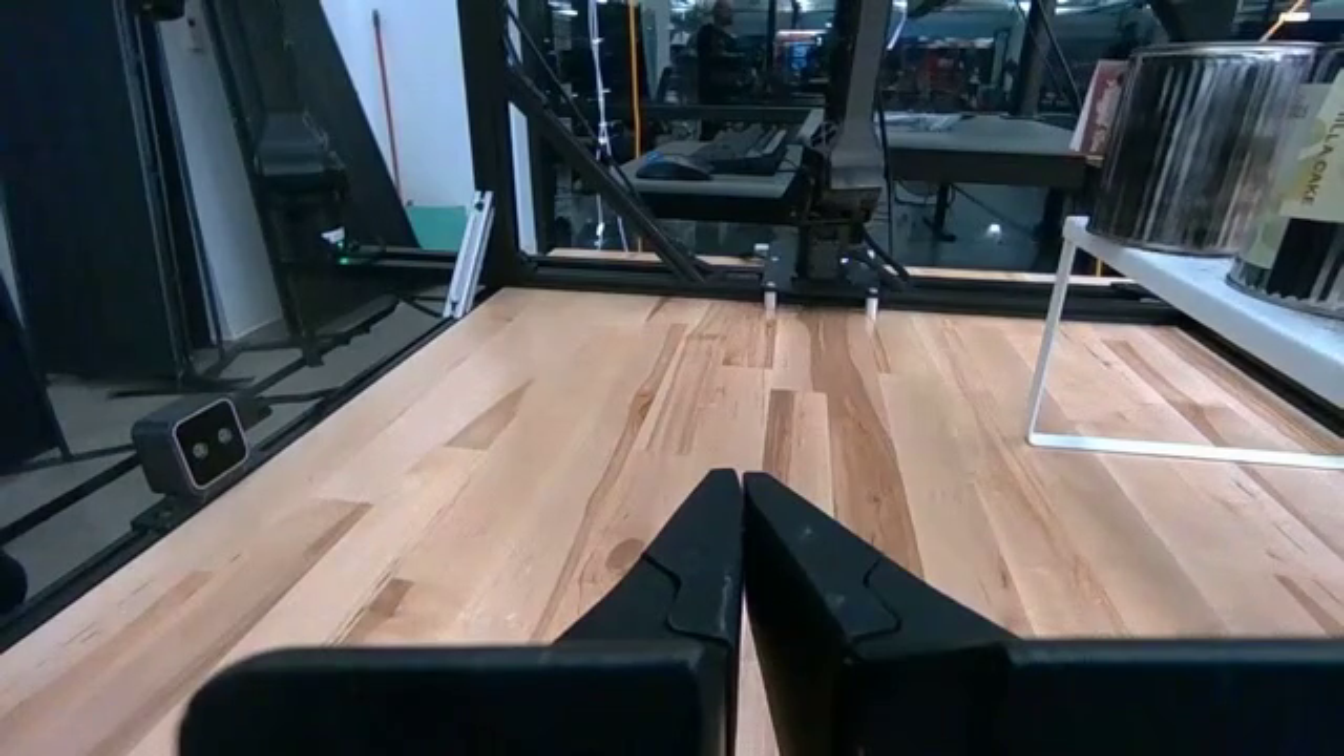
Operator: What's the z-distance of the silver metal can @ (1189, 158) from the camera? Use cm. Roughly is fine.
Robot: 32
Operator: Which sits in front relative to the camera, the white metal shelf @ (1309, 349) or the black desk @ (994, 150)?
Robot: white metal shelf
